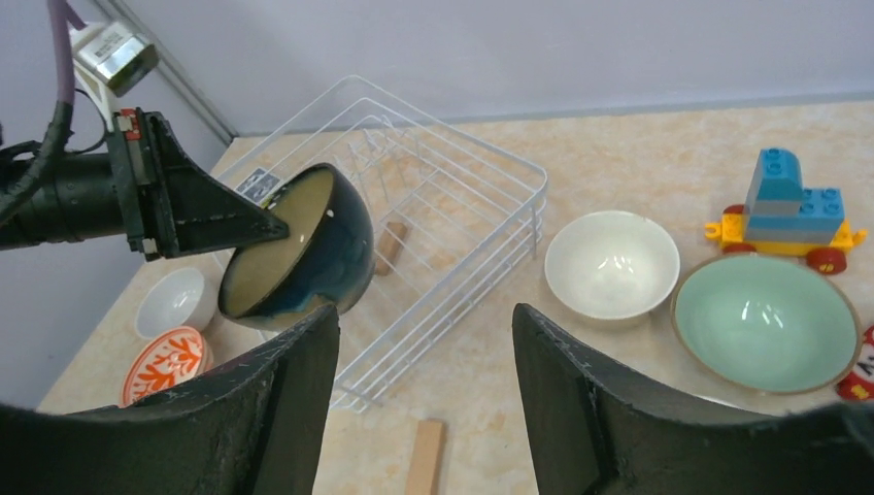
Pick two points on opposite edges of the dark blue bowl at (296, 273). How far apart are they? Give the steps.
Real size ≈ 10.4 cm
Edges: (261, 328), (355, 188)
Apparent size = √((355 − 261)² + (328 − 188)²) = 169 px
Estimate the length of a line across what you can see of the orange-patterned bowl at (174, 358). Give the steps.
Real size ≈ 10.5 cm
Edges: (125, 377), (205, 343)
Apparent size = √((205 − 125)² + (377 − 343)²) = 87 px
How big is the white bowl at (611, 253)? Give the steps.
Real size ≈ 11.6 cm
Edges: (545, 265), (679, 265)
Apparent size = 679 − 545 = 134 px
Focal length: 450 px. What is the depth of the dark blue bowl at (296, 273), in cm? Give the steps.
Distance from the camera = focal length × real size ÷ apparent size = 450 × 10.4 ÷ 169 = 27.7 cm
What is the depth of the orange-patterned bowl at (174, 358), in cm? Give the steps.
Distance from the camera = focal length × real size ÷ apparent size = 450 × 10.5 ÷ 87 = 54.3 cm
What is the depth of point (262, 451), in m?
0.082
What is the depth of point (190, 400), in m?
0.072
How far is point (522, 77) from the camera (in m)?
0.629
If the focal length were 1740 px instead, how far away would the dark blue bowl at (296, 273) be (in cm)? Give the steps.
Distance from the camera = focal length × real size ÷ apparent size = 1740 × 10.4 ÷ 169 = 107.1 cm
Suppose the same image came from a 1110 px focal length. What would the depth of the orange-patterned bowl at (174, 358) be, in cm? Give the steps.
Distance from the camera = focal length × real size ÷ apparent size = 1110 × 10.5 ÷ 87 = 134.0 cm
